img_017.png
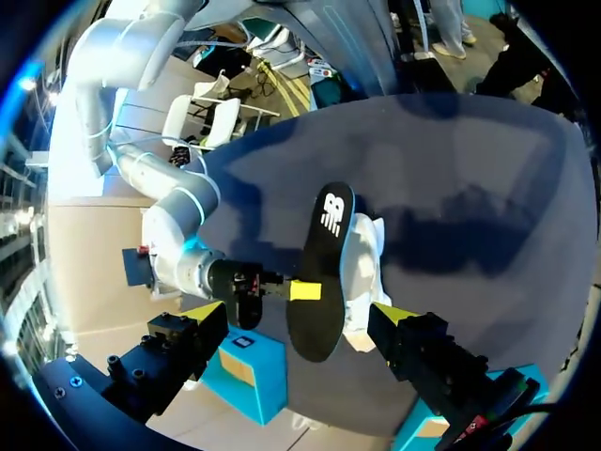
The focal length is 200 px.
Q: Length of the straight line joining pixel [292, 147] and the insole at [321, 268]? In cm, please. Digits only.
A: 35.7
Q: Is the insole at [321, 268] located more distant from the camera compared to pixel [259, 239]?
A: No.
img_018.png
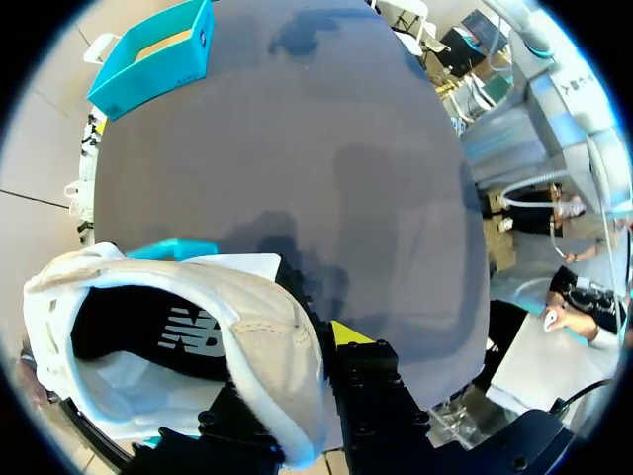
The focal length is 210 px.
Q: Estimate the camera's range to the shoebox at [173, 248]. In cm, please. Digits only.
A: 19.5
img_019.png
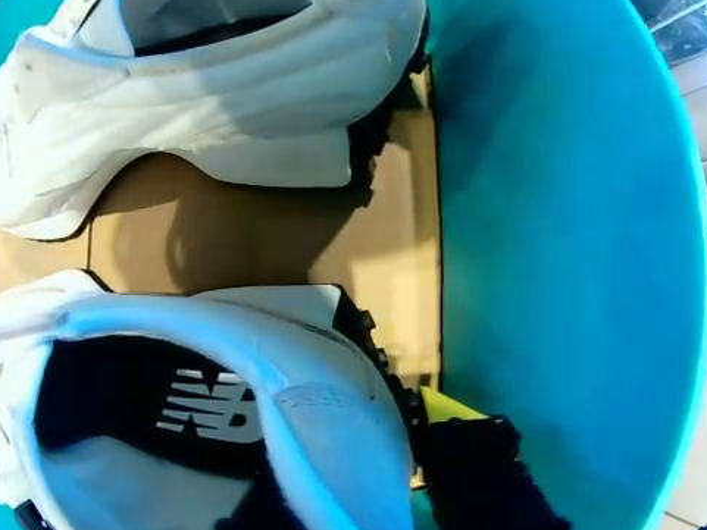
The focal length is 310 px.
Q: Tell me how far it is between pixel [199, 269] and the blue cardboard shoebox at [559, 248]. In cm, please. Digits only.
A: 15.8
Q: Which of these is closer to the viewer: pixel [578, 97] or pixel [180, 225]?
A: pixel [578, 97]
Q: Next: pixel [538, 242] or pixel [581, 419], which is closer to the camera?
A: pixel [581, 419]
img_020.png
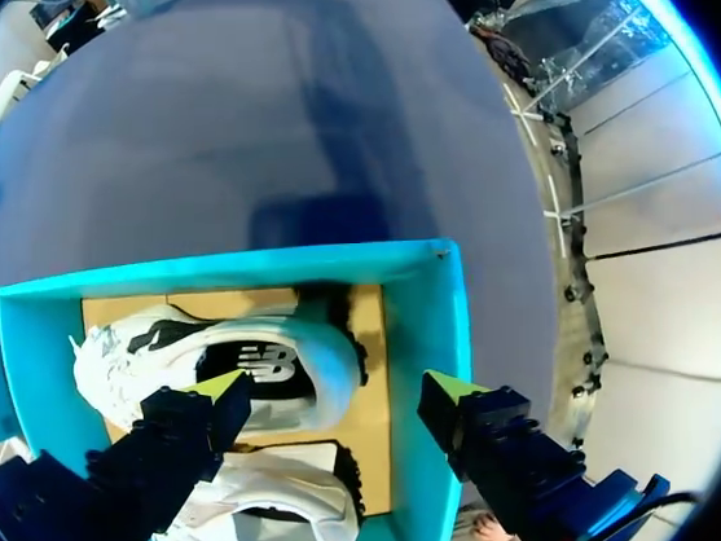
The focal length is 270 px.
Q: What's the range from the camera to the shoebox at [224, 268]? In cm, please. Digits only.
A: 10.6
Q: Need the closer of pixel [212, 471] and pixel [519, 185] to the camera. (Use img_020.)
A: pixel [212, 471]
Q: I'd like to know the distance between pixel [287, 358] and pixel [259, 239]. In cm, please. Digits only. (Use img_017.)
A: 37.1
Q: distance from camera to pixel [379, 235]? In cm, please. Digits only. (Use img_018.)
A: 38.3
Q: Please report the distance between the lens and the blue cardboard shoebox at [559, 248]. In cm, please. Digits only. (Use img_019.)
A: 7.9
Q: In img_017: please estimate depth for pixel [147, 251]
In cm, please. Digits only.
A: 134.1
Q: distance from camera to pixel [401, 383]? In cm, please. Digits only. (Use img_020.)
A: 20.5
